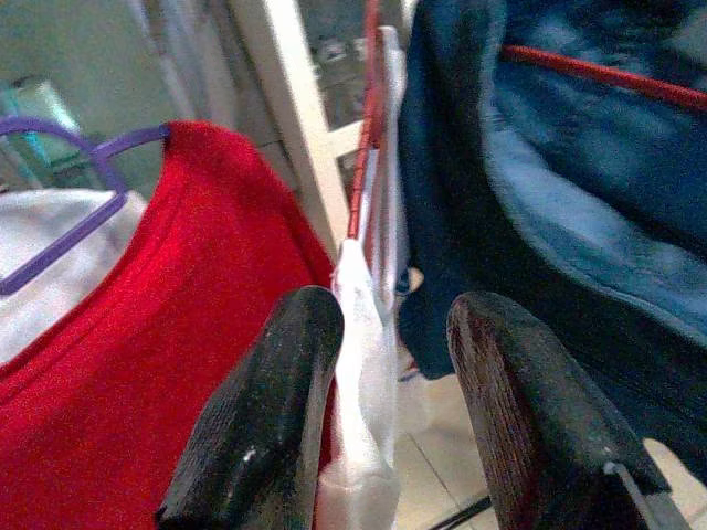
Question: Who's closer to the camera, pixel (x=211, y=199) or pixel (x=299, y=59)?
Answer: It's pixel (x=211, y=199).

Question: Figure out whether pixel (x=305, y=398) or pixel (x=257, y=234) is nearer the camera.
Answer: Pixel (x=305, y=398) is nearer the lens.

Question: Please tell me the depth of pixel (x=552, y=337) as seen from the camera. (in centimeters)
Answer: Roughly 7.5 cm.

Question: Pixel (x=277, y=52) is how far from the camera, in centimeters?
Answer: The depth is 83.8 cm.

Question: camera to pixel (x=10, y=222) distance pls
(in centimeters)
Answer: Close to 22.5 cm.

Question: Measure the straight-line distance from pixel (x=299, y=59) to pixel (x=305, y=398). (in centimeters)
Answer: approx 90.1 cm

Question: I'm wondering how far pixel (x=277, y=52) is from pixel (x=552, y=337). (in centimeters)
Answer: Around 89.0 cm, point to point.

